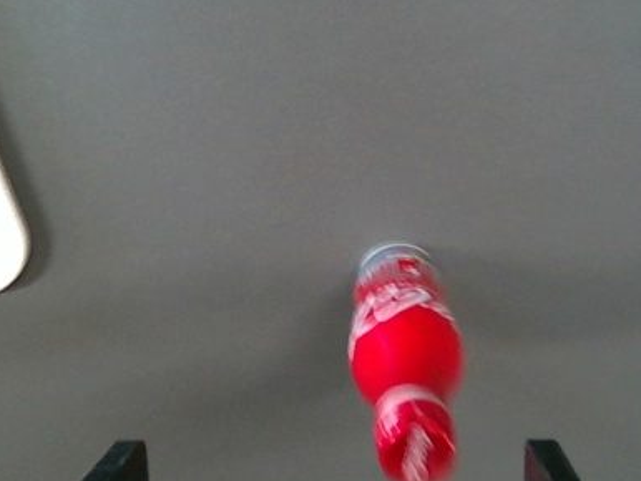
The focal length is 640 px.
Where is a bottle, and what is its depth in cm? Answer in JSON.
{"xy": [402, 362], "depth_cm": 25.3}
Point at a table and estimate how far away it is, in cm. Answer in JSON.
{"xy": [494, 50], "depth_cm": 36.0}
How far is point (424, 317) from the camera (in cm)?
27.6
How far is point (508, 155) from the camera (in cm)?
37.3
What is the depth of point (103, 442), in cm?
41.4
